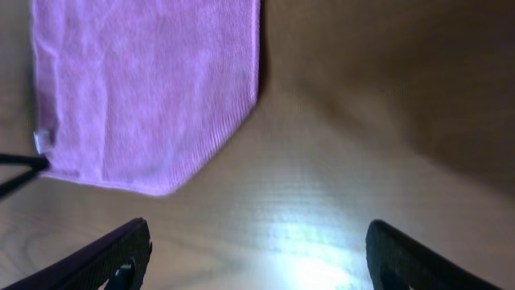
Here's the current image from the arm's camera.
Advance the TCP 110 mm along its approach direction: would it remain short of the cloth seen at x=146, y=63? Reply YES or NO.

YES.

The cloth — how much sideways and how much up or down to line up? Roughly is fine.

Approximately 92 mm left and 42 mm up.

